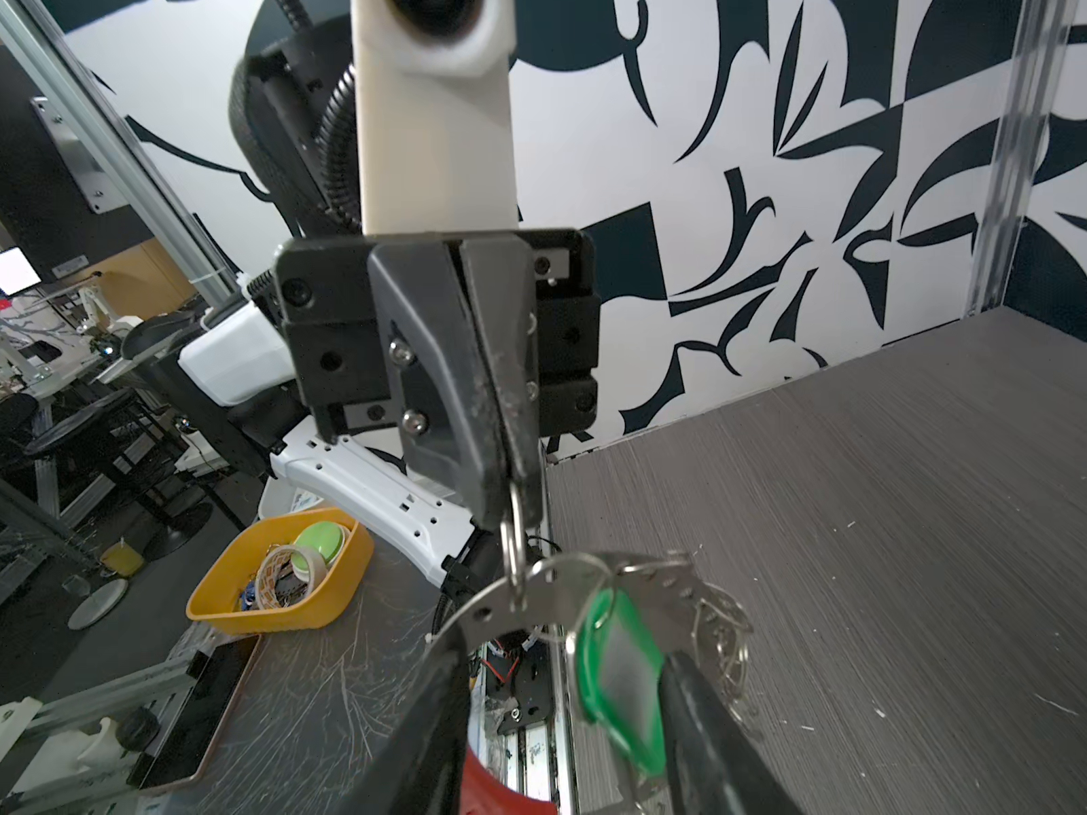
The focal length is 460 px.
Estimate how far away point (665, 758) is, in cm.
8.7
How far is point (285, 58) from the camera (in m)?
0.163
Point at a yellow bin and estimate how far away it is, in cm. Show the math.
Position in the image: (213, 601)
Opposite edges: (203, 578), (368, 563)
Size in pixels = sqrt((368 - 203)**2 + (578 - 563)**2) = 166 px
Real size ~ 25.5 cm
Depth = focal length * real size / size in pixels = 460 * 25.5 / 166 = 70.7 cm
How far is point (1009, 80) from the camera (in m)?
0.568
